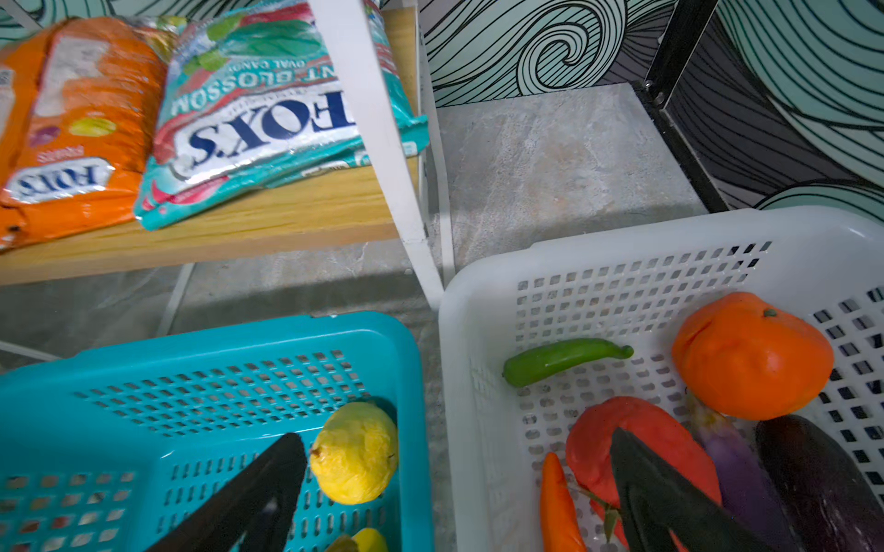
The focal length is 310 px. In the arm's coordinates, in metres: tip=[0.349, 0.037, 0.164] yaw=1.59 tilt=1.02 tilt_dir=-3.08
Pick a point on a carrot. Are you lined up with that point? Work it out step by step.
Carrot: at (556, 502)
Spot straight below the gripper: (458, 458)
Offset right in the picture ≈ 0.056 m
Offset up in the picture ≈ -0.019 m
Picture right, in the arm's axes = (cos(yaw), sin(yaw)) = (cos(1.59), sin(1.59)) = (-0.019, 1.000)
Picture up, in the arm's axes = (-sin(yaw), cos(yaw)) = (-1.000, -0.019)
Move = offset right * picture right + offset up * picture up = 0.056 * (-0.019, 1.000) + (-0.019) * (-1.000, -0.019) = (0.018, 0.056) m
New position = tip + move = (0.349, 0.037) + (0.018, 0.056) = (0.367, 0.093) m
Length of the move = sqrt(0.018^2 + 0.056^2) = 0.059 m
Lined up (within 0.02 m)? 0.059 >= 0.02, so no
